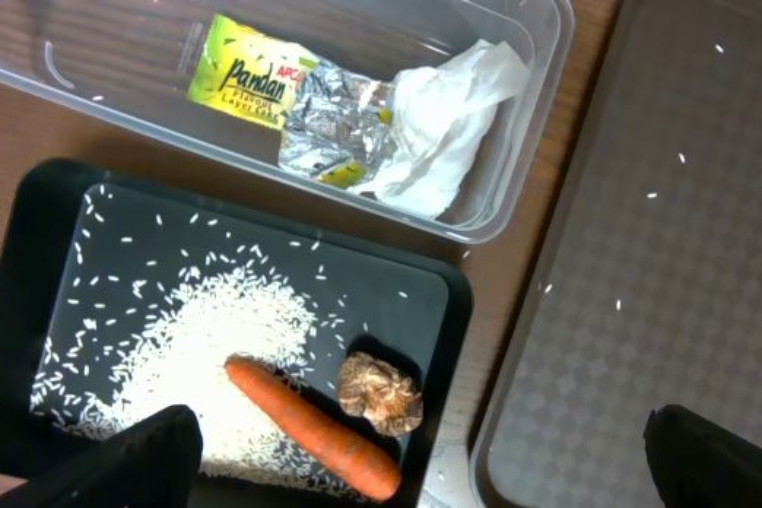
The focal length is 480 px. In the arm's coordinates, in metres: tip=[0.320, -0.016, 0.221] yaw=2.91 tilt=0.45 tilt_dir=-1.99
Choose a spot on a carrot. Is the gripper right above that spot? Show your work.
Carrot: pixel (343, 451)
Going straight down, the gripper lands at: (395, 307)
Gap right in the image: about -0.033 m
Gap up in the image: about -0.090 m
Image right, in the arm's axes = (cos(yaw), sin(yaw)) = (cos(2.91), sin(2.91)) = (-0.973, 0.230)
Image up, in the arm's axes = (-sin(yaw), cos(yaw)) = (-0.230, -0.973)
Move = gap right * image right + gap up * image up = -0.033 * (-0.973, 0.230) + (-0.090) * (-0.230, -0.973) = (0.053, 0.080) m
Goal = tip + move = (0.320, -0.016) + (0.053, 0.080) = (0.373, 0.064) m
Length of the move = sqrt(0.053^2 + 0.080^2) = 0.096 m
Lined up (within 0.02 m)? 0.096 >= 0.02, so no
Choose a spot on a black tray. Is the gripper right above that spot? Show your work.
Black tray: pixel (12, 444)
Going straight down, the gripper lands at: (395, 307)
Gap right in the image: about -0.238 m
Gap up in the image: about -0.084 m
Image right, in the arm's axes = (cos(yaw), sin(yaw)) = (cos(2.91), sin(2.91)) = (-0.973, 0.230)
Image up, in the arm's axes = (-sin(yaw), cos(yaw)) = (-0.230, -0.973)
Move = gap right * image right + gap up * image up = -0.238 * (-0.973, 0.230) + (-0.084) * (-0.230, -0.973) = (0.251, 0.027) m
Goal = tip + move = (0.320, -0.016) + (0.251, 0.027) = (0.571, 0.011) m
Length of the move = sqrt(0.251^2 + 0.027^2) = 0.252 m
Lined up (within 0.02 m)? 0.252 >= 0.02, so no
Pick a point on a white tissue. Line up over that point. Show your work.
White tissue: pixel (447, 95)
Going straight down, the gripper lands at: (395, 307)
Gap right in the image: about 0.029 m
Gap up in the image: about 0.130 m
Image right, in the arm's axes = (cos(yaw), sin(yaw)) = (cos(2.91), sin(2.91)) = (-0.973, 0.230)
Image up, in the arm's axes = (-sin(yaw), cos(yaw)) = (-0.230, -0.973)
Move = gap right * image right + gap up * image up = 0.029 * (-0.973, 0.230) + 0.130 * (-0.230, -0.973) = (-0.058, -0.120) m
Goal = tip + move = (0.320, -0.016) + (-0.058, -0.120) = (0.262, -0.136) m
Length of the move = sqrt((-0.058)^2 + (-0.120)^2) = 0.133 m
Lined up to begin with (within 0.02 m)? 0.133 >= 0.02, so no
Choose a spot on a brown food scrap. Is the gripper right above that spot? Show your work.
Brown food scrap: pixel (380, 393)
Going straight down, the gripper lands at: (395, 307)
Gap right in the image: about -0.010 m
Gap up in the image: about -0.054 m
Image right, in the arm's axes = (cos(yaw), sin(yaw)) = (cos(2.91), sin(2.91)) = (-0.973, 0.230)
Image up, in the arm's axes = (-sin(yaw), cos(yaw)) = (-0.230, -0.973)
Move = gap right * image right + gap up * image up = -0.010 * (-0.973, 0.230) + (-0.054) * (-0.230, -0.973) = (0.022, 0.050) m
Goal = tip + move = (0.320, -0.016) + (0.022, 0.050) = (0.342, 0.034) m
Length of the move = sqrt(0.022^2 + 0.050^2) = 0.055 m
Lined up (within 0.02 m)? 0.055 >= 0.02, so no
